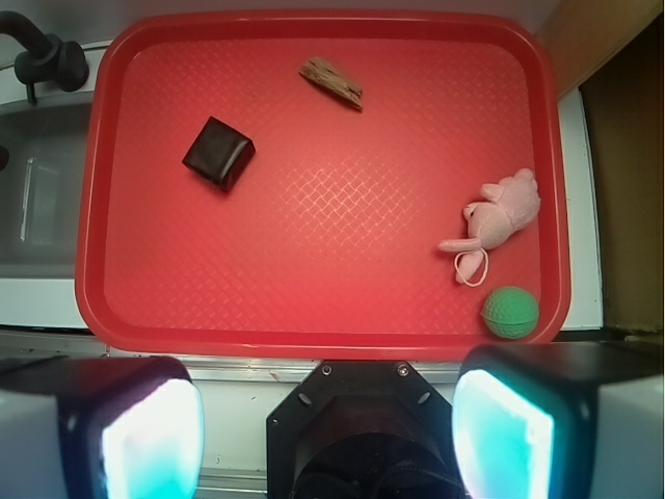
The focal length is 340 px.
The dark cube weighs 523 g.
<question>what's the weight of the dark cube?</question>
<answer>The dark cube weighs 523 g.</answer>
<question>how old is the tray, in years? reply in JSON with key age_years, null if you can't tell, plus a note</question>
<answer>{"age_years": null, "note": "can't tell the tray's age from a photo"}</answer>
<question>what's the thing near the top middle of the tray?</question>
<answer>It's a rough brown piece that looks like wood or bark.</answer>
<question>In this picture, how far from the camera is the pink bunny toy at (500, 216)? Report lengths in inches.</question>
<answer>10.5 in</answer>
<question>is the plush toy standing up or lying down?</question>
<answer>It's lying down.</answer>
